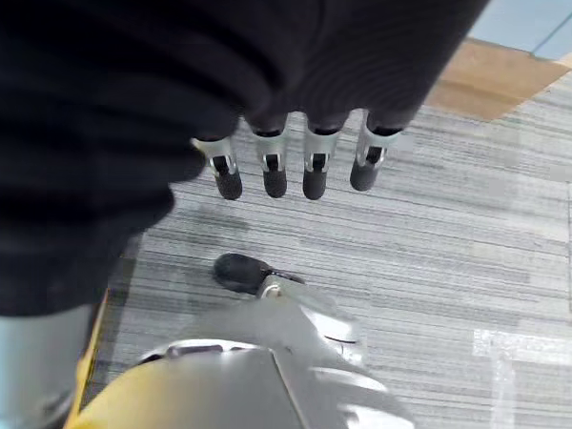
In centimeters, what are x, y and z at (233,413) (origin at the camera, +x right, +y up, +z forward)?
(-2.0, -7.3, 10.8)

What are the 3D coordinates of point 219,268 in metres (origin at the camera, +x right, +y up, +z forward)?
(-0.121, -0.098, 0.539)

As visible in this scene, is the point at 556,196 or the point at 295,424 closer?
the point at 295,424

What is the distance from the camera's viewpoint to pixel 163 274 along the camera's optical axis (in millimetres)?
527

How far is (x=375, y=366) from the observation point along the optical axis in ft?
1.85

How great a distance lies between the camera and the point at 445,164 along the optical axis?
67.2 cm

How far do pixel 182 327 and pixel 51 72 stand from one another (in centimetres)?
52.2

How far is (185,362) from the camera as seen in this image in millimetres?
134

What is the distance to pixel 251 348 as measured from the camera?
0.471ft

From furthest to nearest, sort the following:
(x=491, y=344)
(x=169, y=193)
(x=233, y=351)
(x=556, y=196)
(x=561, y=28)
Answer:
(x=556, y=196), (x=491, y=344), (x=561, y=28), (x=233, y=351), (x=169, y=193)

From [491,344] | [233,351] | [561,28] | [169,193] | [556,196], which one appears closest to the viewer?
[169,193]

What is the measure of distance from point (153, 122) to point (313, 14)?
4.4cm

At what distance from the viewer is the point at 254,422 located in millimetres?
103

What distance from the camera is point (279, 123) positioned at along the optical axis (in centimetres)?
13.3

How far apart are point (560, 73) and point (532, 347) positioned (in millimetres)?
524

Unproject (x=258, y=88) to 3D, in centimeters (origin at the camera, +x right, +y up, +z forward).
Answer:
(-0.7, 3.3, 8.0)

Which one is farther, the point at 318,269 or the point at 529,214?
the point at 529,214

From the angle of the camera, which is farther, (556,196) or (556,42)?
(556,196)

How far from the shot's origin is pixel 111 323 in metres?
0.50

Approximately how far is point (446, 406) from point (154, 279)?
59.5 centimetres

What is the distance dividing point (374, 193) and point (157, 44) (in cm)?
60.8

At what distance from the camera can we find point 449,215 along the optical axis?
0.65m

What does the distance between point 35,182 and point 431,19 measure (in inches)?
4.05
